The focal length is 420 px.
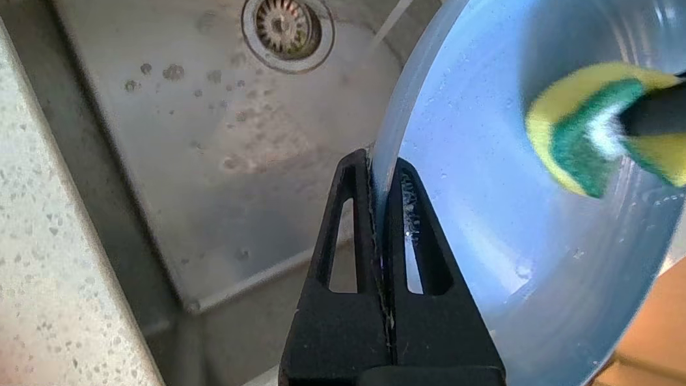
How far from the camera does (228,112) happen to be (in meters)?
0.482

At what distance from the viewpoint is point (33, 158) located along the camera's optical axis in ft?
0.741

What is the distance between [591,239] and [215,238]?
1.195ft

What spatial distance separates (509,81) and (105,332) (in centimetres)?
24.9

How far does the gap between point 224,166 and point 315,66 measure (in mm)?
173

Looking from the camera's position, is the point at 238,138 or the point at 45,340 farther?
the point at 238,138

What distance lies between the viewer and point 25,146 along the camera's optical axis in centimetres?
22.5

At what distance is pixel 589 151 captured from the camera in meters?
0.178

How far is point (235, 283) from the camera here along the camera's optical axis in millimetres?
470

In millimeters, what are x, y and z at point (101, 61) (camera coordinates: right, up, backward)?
(-254, 139, -432)

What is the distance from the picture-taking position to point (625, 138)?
0.562 ft

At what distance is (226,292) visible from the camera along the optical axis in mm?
465

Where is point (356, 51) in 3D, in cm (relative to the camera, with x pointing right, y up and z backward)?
(1.8, 18.7, -55.5)

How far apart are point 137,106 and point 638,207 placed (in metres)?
0.447

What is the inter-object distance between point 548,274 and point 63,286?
10.36 inches

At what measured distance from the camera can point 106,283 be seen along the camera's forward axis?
0.241 meters

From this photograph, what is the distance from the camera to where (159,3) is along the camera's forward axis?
0.460 m

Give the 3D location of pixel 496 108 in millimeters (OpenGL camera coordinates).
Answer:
(64, 35, -177)

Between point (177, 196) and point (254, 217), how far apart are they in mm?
88

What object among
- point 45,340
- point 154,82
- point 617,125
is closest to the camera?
point 617,125

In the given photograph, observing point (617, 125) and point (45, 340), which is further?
point (45, 340)

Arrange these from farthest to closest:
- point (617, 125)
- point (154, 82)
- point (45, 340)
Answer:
point (154, 82)
point (45, 340)
point (617, 125)

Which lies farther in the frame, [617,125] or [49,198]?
[49,198]
